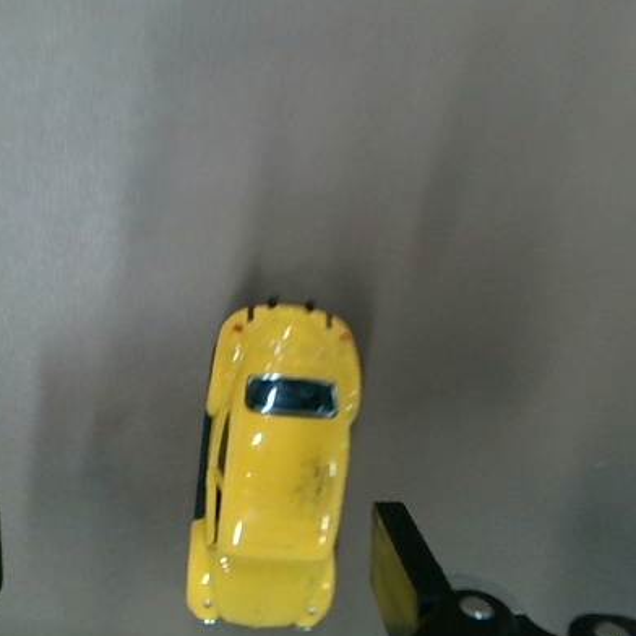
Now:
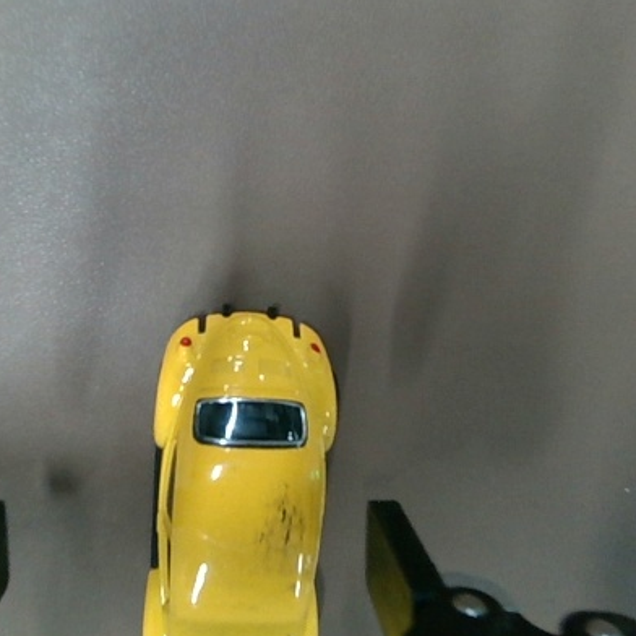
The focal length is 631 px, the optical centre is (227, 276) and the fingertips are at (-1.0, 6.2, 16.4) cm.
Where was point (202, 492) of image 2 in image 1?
[248, 451]
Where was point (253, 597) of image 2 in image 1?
[288, 538]
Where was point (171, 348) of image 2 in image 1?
[224, 333]
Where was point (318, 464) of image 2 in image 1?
[344, 433]
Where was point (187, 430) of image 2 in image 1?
[237, 402]
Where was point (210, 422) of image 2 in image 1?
[255, 396]
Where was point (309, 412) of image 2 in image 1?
[338, 391]
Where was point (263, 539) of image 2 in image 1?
[299, 490]
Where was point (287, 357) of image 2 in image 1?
[321, 344]
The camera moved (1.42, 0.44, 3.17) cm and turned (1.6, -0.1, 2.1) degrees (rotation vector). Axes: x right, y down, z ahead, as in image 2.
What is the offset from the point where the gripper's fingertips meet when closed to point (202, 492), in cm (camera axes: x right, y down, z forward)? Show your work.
Same point in image 1: (248, 451)
Lens distortion: small
Corrected for the turn = (248, 451) rotated by (-1.6, 0.1, -2.1) degrees = (256, 469)
Disparity in x = 256 - 202 = 54 px
Pixels from centre = 256 - 227 = 29 px
Depth = (focal length * move right - pixels from centre * move ahead) / disparity = (631 * 1.42 - 29 * 3.17) / 54 = (896.02 - 91.93) / 54 = 804.09 / 54 = 14.9 cm
Right of the camera = (x - centre x) * depth / focal length = (202 - 227) * 14.9 / 631 = -0.6 cm
Down from the camera = (y - centre y) * depth / focal length = (492 - 276) * 14.9 / 631 = 5.1 cm
From the fingertips = (right, down, depth) - fingertips = (-0.6, 5.1, 14.9) - (-1.0, 6.2, 16.4) = (0.4, -1.1, -1.5) cm
Would the fingertips close on that exact spot? maybe
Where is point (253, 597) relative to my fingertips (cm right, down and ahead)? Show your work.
Same point in image 1: (288, 538)
Lens distortion: small
Corrected for the turn = (288, 538) rotated by (-1.6, 0.1, -2.1) degrees = (300, 556)
Disparity in x = 300 - 253 = 47 px
Pixels from centre = 300 - 227 = 73 px
Depth = (focal length * move right - pixels from centre * move ahead) / disparity = (631 * 1.42 - 73 * 3.17) / 47 = (896.02 - 231.41) / 47 = 664.61 / 47 = 14.1 cm
Right of the camera = (x - centre x) * depth / focal length = (253 - 227) * 14.1 / 631 = 0.6 cm
Down from the camera = (y - centre y) * depth / focal length = (597 - 276) * 14.1 / 631 = 7.2 cm
From the fingertips = (right, down, depth) - fingertips = (0.6, 7.2, 14.1) - (-1.0, 6.2, 16.4) = (1.6, 1.0, -2.3) cm
Would the fingertips close on that exact spot? yes
